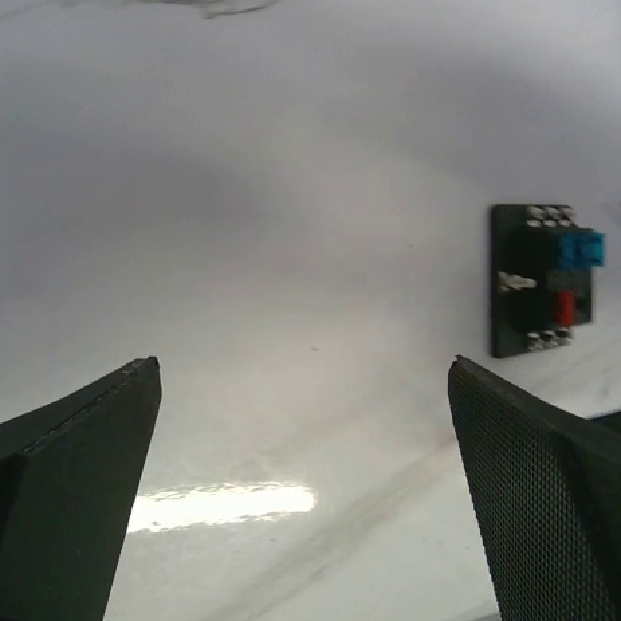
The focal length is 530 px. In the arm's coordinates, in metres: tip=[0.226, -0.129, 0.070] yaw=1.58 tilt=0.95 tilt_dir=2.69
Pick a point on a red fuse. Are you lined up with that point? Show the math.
Red fuse: at (563, 298)
Going straight down, the gripper lands at: (199, 338)
Error right in the image ≈ 0.194 m
Error up in the image ≈ 0.011 m
Image right, in the arm's axes = (cos(yaw), sin(yaw)) = (cos(1.58), sin(1.58)) = (-0.009, 1.000)
Image up, in the arm's axes = (-sin(yaw), cos(yaw)) = (-1.000, -0.009)
Move = error right * image right + error up * image up = 0.194 * (-0.009, 1.000) + 0.011 * (-1.000, -0.009) = (-0.013, 0.194) m
Target = tip + move = (0.226, -0.129) + (-0.013, 0.194) = (0.213, 0.065) m
Distance to move = sqrt((-0.013)^2 + 0.194^2) = 0.194 m
Lined up (within 0.02 m)? 0.194 >= 0.02, so no
